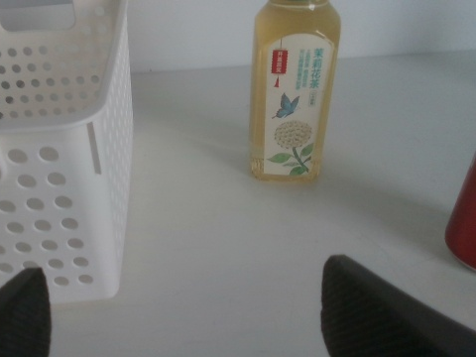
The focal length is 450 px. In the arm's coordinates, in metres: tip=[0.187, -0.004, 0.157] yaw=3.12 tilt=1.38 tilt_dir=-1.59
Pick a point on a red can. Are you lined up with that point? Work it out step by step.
Red can: at (472, 213)
Where the gripper would land if it went straight down: below the picture
Offset right in the picture ≈ 0.175 m
Offset up in the picture ≈ 0.135 m
Picture right, in the arm's axes = (cos(yaw), sin(yaw)) = (cos(3.12), sin(3.12)) = (-1.000, 0.022)
Picture up, in the arm's axes = (-sin(yaw), cos(yaw)) = (-0.022, -1.000)
Move = offset right × picture right + offset up × picture up = 0.175 × (-1.000, 0.022) + 0.135 × (-0.022, -1.000) = (-0.178, -0.131) m
New position = tip + move = (0.187, -0.004) + (-0.178, -0.131) = (0.009, -0.135) m
Length of the move = √((-0.178)² + (-0.131)²) = 0.221 m
Lined up (within 0.02 m)? 0.221 ≥ 0.02, so no
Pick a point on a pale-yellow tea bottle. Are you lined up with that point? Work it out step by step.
Pale-yellow tea bottle: at (296, 93)
Where the gripper would land if it went straight down: below the picture
Offset right in the picture ≈ 0.083 m
Offset up in the picture ≈ 0.225 m
Picture right, in the arm's axes = (cos(yaw), sin(yaw)) = (cos(3.12), sin(3.12)) = (-1.000, 0.022)
Picture up, in the arm's axes = (-sin(yaw), cos(yaw)) = (-0.022, -1.000)
Move = offset right × picture right + offset up × picture up = 0.083 × (-1.000, 0.022) + 0.225 × (-0.022, -1.000) = (-0.088, -0.223) m
New position = tip + move = (0.187, -0.004) + (-0.088, -0.223) = (0.099, -0.227) m
Length of the move = √((-0.088)² + (-0.223)²) = 0.240 m
Lined up (within 0.02 m)? 0.240 ≥ 0.02, so no
